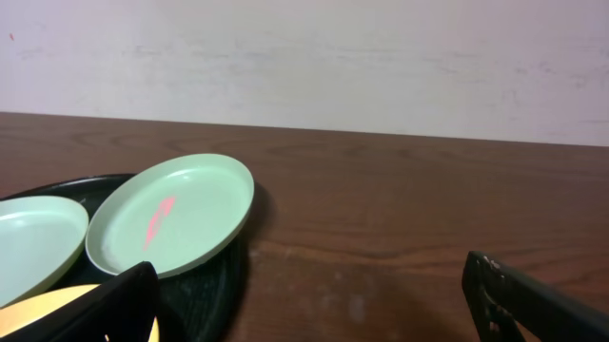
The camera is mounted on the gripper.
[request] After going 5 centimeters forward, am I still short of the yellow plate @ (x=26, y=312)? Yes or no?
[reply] Yes.
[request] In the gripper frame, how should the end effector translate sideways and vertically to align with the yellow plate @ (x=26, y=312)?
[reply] Left 22.7 centimeters, down 14.0 centimeters.
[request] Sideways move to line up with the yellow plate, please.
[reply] Left 22.7 centimeters.
